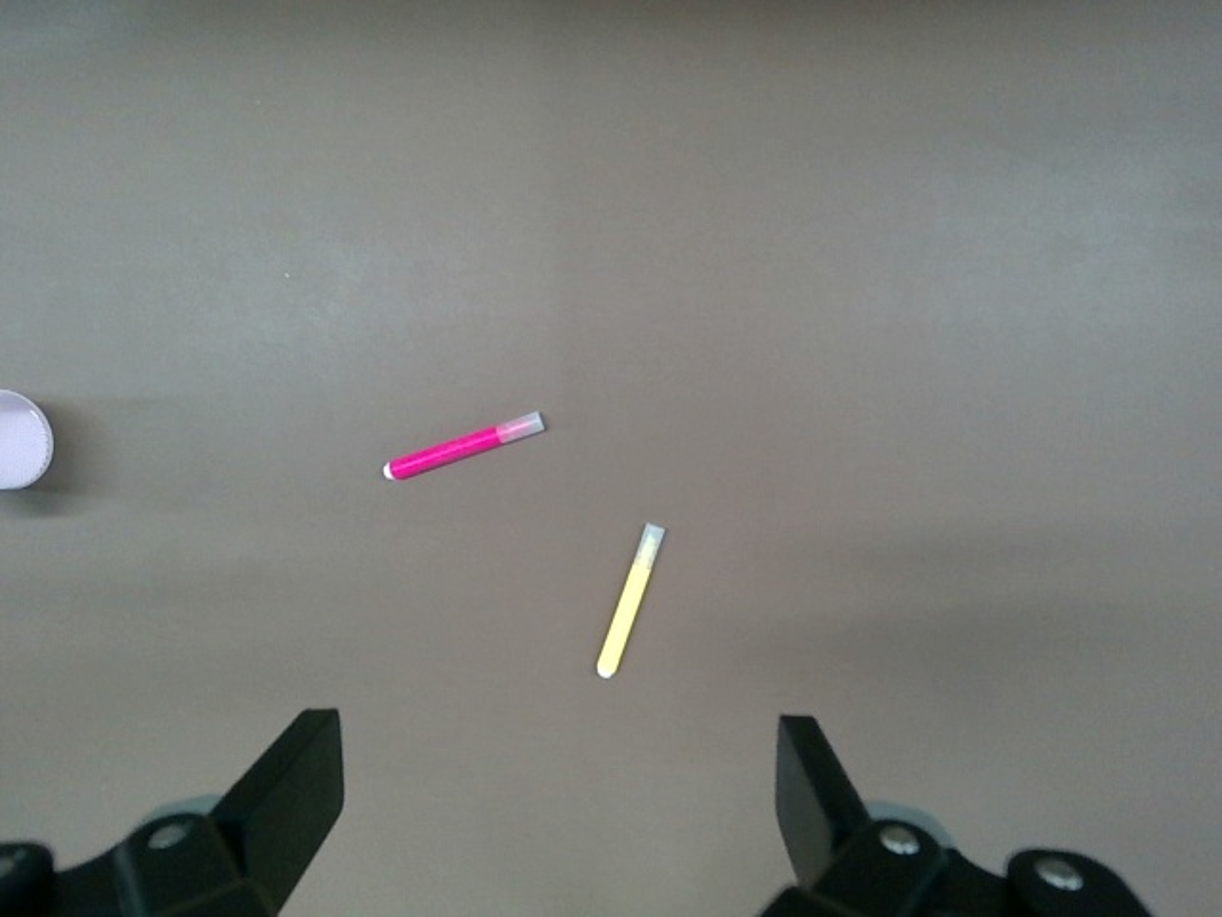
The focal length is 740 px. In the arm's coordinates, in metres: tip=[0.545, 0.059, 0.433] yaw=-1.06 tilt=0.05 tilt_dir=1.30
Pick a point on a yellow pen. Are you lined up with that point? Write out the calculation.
Yellow pen: at (652, 539)
Going straight down, the gripper lands at: (615, 489)
Offset right in the picture: about 0.030 m
Offset up in the picture: about -0.041 m
Picture right, in the arm's axes = (cos(yaw), sin(yaw)) = (cos(-1.06), sin(-1.06)) = (0.489, -0.872)
Picture up, in the arm's axes = (-sin(yaw), cos(yaw)) = (0.872, 0.489)
Move = offset right * picture right + offset up * picture up = 0.030 * (0.489, -0.872) + (-0.041) * (0.872, 0.489) = (-0.021, -0.046) m
Goal = tip + move = (0.545, 0.059) + (-0.021, -0.046) = (0.524, 0.013) m
Distance to move = sqrt((-0.021)^2 + (-0.046)^2) = 0.051 m
Lined up (within 0.02 m)? 0.051 >= 0.02, so no
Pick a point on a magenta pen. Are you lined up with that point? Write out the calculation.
Magenta pen: at (482, 440)
Going straight down, the gripper lands at: (615, 489)
Offset right in the picture: about -0.106 m
Offset up in the picture: about 0.041 m
Picture right, in the arm's axes = (cos(yaw), sin(yaw)) = (cos(-1.06), sin(-1.06)) = (0.489, -0.872)
Picture up, in the arm's axes = (-sin(yaw), cos(yaw)) = (0.872, 0.489)
Move = offset right * picture right + offset up * picture up = -0.106 * (0.489, -0.872) + 0.041 * (0.872, 0.489) = (-0.016, 0.112) m
Goal = tip + move = (0.545, 0.059) + (-0.016, 0.112) = (0.529, 0.171) m
Distance to move = sqrt((-0.016)^2 + 0.112^2) = 0.113 m
Lined up (within 0.02 m)? 0.113 >= 0.02, so no
